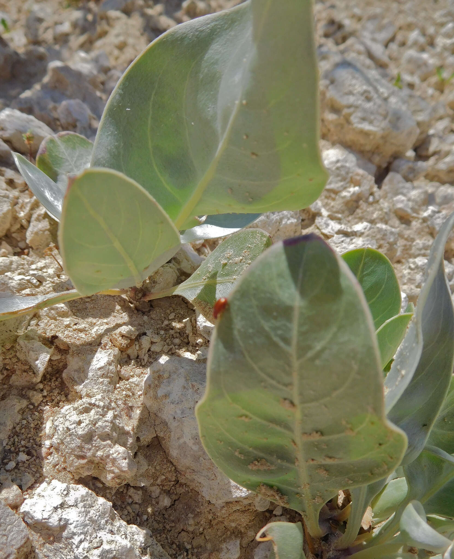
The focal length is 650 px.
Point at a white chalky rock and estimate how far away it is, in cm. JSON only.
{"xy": [183, 426], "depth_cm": 24.2}
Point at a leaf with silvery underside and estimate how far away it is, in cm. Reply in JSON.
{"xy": [298, 382], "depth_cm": 17.6}
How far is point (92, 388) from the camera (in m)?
0.248
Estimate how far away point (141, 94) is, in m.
0.224
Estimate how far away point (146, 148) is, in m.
0.230
